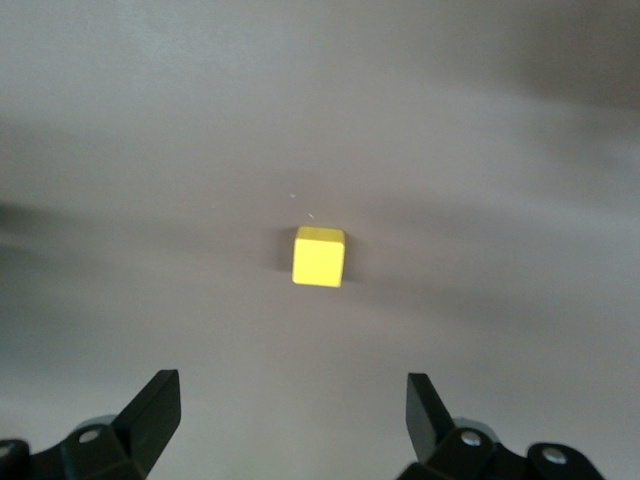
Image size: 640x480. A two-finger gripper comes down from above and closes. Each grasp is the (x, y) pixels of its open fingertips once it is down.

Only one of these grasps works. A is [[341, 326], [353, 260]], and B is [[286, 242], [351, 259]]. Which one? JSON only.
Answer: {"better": "B", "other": "slips"}

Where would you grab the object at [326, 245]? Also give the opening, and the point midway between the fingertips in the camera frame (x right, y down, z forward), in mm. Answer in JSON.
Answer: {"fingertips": [[286, 250], [351, 256]], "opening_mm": 71, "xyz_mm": [-4, 13, 425]}

